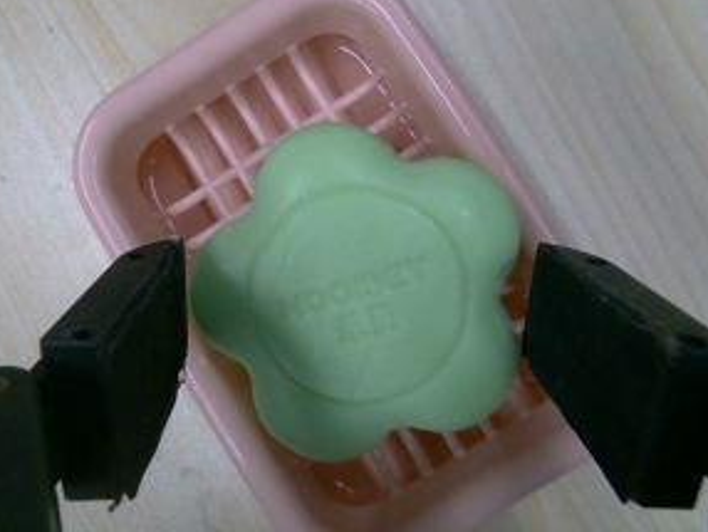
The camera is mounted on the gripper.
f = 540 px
1. Which side should I shove the pink slatted plastic soap dish seen at (139, 147) from, right or left, so it slides out of the frame across the closer side edge?
(A) right
(B) left
(A) right
2. Facing the lens head-on, would the pink slatted plastic soap dish seen at (139, 147) be off to your right or left?
(A) right
(B) left
(A) right
